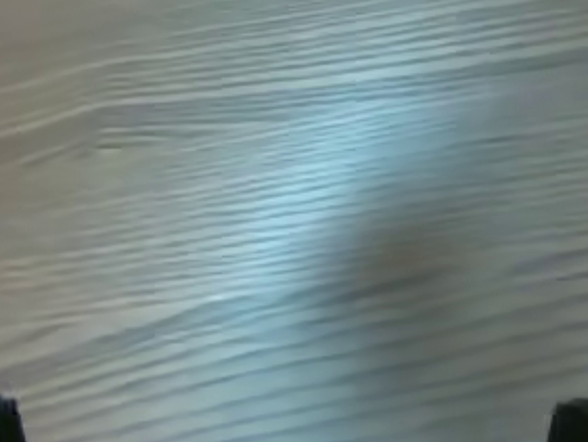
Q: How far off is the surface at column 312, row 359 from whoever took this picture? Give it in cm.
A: 32.2 centimeters from the camera.
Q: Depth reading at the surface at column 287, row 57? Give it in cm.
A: About 31.8 centimeters.
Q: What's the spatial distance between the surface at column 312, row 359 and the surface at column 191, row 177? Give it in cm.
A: They're about 10.4 centimeters apart.
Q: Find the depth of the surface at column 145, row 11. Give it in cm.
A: Somewhere near 32.5 centimeters.
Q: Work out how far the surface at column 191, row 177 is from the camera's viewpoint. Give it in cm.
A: The surface at column 191, row 177 sits about 32.6 centimeters away.
